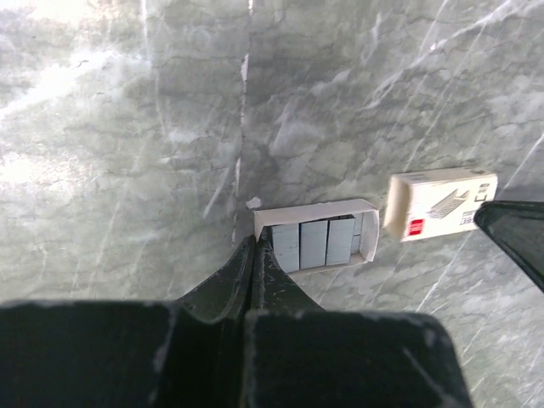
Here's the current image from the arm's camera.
**Question:** Find which of pixel column 140, row 13 and the open tray near column 314, row 209 lies farther from the camera. Return JSON.
**Answer:** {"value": "open tray near column 314, row 209"}

**Question:** Pixel column 354, row 302 and pixel column 271, row 316: which of them is farther from the lens? Return JSON.
**Answer:** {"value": "pixel column 354, row 302"}

**Question:** What's the range from the camera to pixel column 262, row 140 in mm? Return JSON.
**Answer:** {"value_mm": 140}

**Question:** please estimate depth for pixel column 387, row 297
(in mm) Return JSON.
**Answer:** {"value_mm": 205}

**Question:** How far from the camera would you say pixel column 210, row 47 is in mm? Return JSON.
**Answer:** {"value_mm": 120}

**Question:** Measure how far pixel column 387, row 297 and the open tray near column 314, row 209 are from each other. (in mm) Return JSON.
**Answer:** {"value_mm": 91}

